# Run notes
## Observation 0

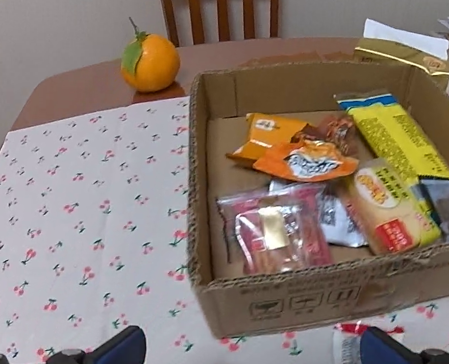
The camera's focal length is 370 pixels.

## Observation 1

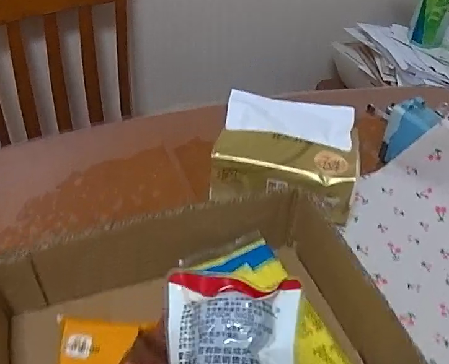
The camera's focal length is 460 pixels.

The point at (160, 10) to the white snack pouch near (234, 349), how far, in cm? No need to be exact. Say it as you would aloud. One hundred twelve centimetres.
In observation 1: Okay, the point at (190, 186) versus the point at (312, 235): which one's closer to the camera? The point at (312, 235).
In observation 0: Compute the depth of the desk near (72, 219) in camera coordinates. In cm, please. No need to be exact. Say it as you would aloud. Thirty-four centimetres.
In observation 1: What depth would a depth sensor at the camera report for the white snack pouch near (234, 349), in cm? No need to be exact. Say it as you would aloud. Fifteen centimetres.
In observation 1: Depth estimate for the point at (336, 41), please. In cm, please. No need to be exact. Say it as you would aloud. One hundred thirty-six centimetres.
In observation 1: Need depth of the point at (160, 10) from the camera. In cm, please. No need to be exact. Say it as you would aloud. One hundred thirteen centimetres.
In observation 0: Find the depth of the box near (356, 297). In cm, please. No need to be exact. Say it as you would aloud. Twenty-one centimetres.
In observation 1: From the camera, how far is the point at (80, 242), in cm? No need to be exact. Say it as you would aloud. Thirty-one centimetres.
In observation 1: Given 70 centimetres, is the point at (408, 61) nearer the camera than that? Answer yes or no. No.
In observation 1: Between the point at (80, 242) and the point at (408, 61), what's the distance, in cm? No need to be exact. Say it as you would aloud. Ninety-seven centimetres.
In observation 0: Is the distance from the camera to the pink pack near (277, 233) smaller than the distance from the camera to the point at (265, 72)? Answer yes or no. Yes.
